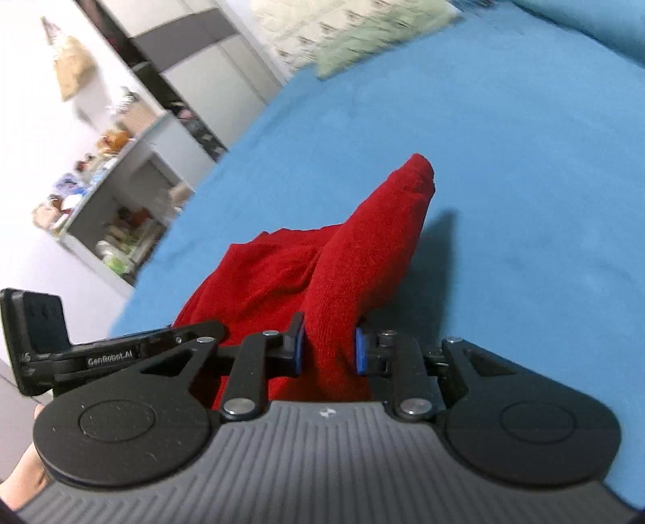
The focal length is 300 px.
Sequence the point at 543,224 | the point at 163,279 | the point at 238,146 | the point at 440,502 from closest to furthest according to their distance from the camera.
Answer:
the point at 440,502 → the point at 543,224 → the point at 163,279 → the point at 238,146

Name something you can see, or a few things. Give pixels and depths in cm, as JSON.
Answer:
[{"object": "bedsheet", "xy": [503, 181], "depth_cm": 26.2}, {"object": "red garment", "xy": [363, 250], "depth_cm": 14.9}]

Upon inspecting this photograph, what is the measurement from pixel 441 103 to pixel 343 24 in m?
1.096

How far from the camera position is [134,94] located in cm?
93.2

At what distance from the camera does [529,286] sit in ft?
0.606

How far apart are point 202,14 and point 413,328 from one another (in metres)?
2.025

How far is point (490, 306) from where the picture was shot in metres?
0.194

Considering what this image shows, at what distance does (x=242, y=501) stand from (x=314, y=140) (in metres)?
0.645

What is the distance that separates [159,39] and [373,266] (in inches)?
64.17

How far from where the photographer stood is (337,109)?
689mm

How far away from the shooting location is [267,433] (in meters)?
0.051

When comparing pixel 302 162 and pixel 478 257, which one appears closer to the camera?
pixel 478 257

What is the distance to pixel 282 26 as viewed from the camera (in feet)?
3.950

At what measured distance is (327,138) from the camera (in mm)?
579

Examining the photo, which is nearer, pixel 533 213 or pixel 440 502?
pixel 440 502

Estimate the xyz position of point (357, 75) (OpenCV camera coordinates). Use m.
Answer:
(0.098, -0.583, 0.840)

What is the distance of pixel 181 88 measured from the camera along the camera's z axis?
112.3 centimetres

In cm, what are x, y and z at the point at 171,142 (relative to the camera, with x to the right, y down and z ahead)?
(-63.3, -46.3, 103.9)
